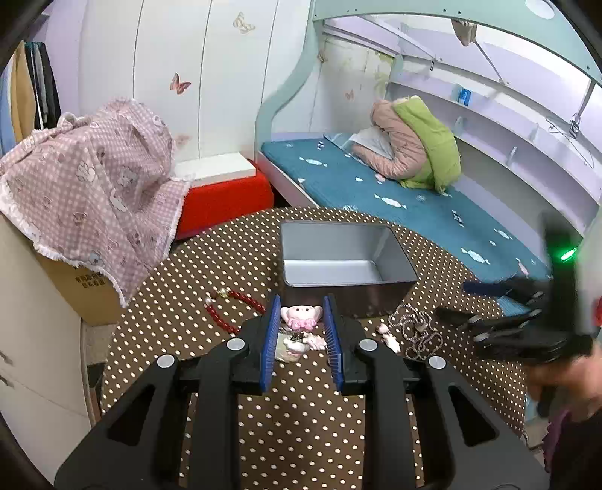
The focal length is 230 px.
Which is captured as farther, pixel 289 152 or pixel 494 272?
pixel 289 152

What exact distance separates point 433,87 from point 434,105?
0.515 feet

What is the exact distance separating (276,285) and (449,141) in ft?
4.644

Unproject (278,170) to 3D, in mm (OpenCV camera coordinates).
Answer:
(-126, -403, 1241)

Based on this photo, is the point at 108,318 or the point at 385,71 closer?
the point at 108,318

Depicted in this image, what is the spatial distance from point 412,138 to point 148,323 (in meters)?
1.399

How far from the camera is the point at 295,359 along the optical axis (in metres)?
0.206

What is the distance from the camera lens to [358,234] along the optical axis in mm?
288

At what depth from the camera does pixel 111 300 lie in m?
0.699

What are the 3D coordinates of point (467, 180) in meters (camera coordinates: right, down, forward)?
(1.212, -0.455, 1.325)

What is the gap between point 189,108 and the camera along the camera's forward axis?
1.051 metres

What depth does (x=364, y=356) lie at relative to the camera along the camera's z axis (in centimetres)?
7.1

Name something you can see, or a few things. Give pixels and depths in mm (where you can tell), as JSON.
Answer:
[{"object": "pink cartoon charm", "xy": [301, 316], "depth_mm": 116}, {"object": "brown dotted table", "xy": [301, 422], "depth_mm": 160}, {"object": "red bead bracelet", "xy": [226, 305]}, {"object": "open grey tin box", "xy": [346, 260], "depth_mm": 320}, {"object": "pink patterned cloth", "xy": [94, 181]}, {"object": "blue bed", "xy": [376, 189], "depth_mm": 1158}]

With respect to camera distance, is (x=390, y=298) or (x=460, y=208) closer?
(x=390, y=298)

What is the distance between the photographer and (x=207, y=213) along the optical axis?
1.173 metres

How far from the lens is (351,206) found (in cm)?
97.3

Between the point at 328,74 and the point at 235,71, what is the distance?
658 millimetres

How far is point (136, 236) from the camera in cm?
63.1
